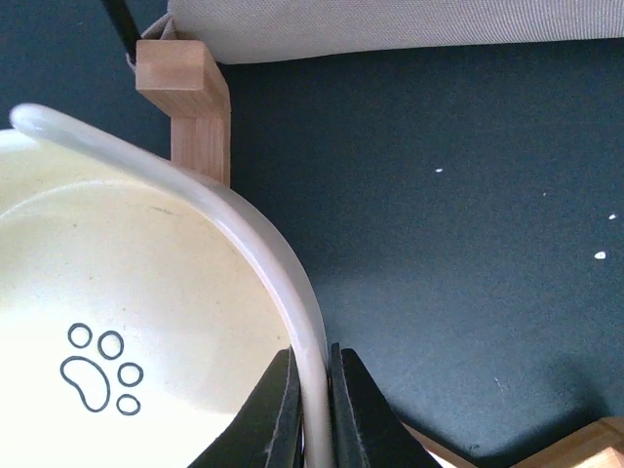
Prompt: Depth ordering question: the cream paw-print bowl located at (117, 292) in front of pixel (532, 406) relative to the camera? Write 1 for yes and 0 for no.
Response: 1

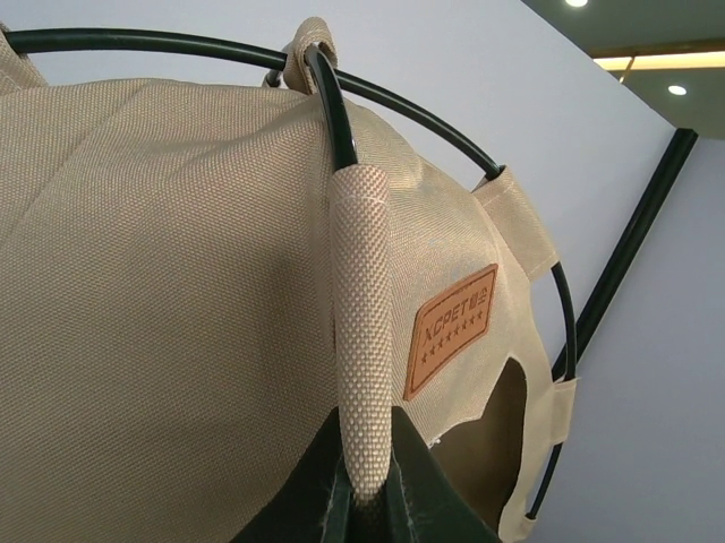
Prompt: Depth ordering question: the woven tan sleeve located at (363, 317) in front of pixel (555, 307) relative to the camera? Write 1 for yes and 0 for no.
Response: 1

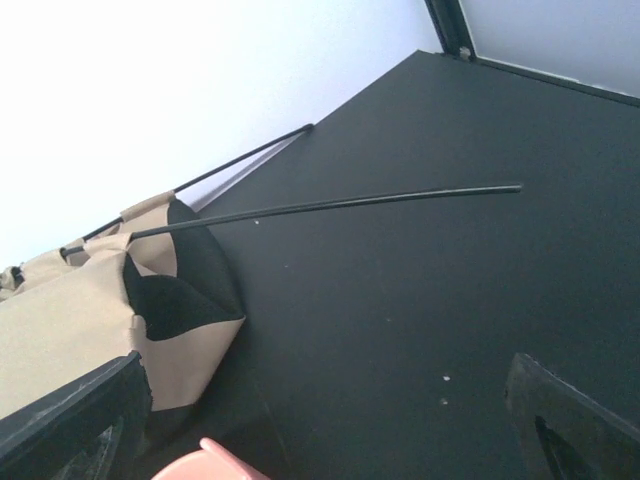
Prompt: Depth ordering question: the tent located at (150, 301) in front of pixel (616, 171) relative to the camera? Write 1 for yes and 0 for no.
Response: 0

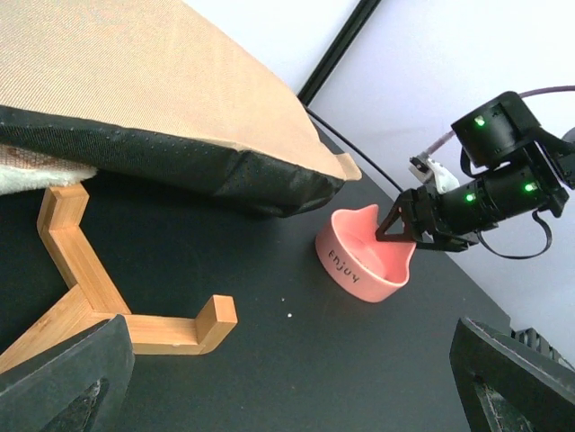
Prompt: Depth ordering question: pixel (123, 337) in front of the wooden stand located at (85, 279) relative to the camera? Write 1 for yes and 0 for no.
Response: 1

